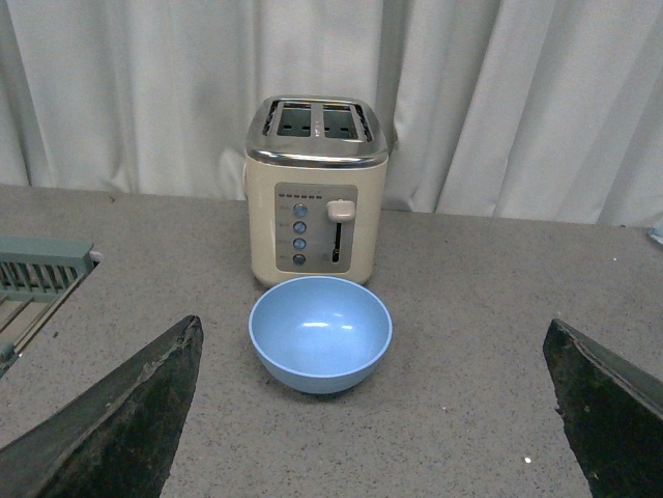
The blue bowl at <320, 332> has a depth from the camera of 0.450 metres.
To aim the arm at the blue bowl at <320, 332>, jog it 0.021 metres to the left and 0.231 metres down.
